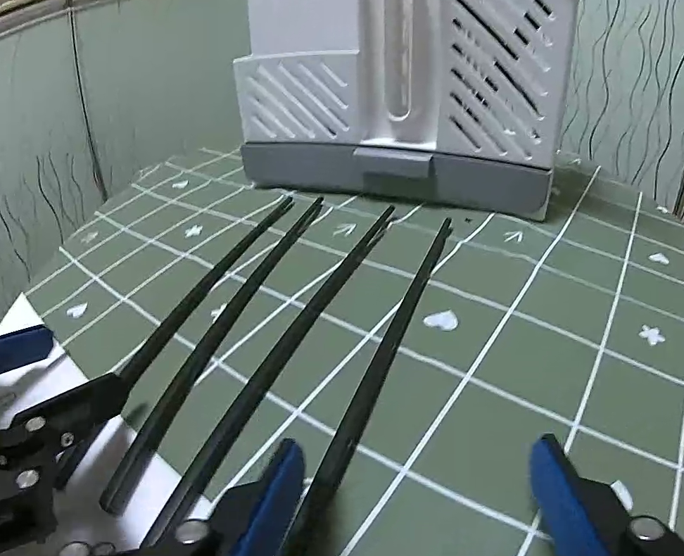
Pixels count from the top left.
please estimate depth for the spot at pixel [314, 300]
Give it in cm. Leave out the unit.
21.4
How do the spot at pixel [174, 222] and the spot at pixel [275, 393] compare, which is closer to the camera?
spot at pixel [275, 393]
From the viewpoint of this shot, is the spot at pixel [548, 245] under 15 centimetres away?
No.
the camera and the spot at pixel [501, 261] more than 10 centimetres apart?
Yes.
How far off is the spot at pixel [169, 310] from whoever took this picture? Give it in cm. Leave out the unit.
22.5
How far is the spot at pixel [308, 177] from where the picture was taken? Give it in cm. Leave out the unit.
32.6
Give the 3D distance separating the spot at pixel [174, 222] and the spot at pixel [308, 177]. Give it in cm. Leave out the unit.
10.9
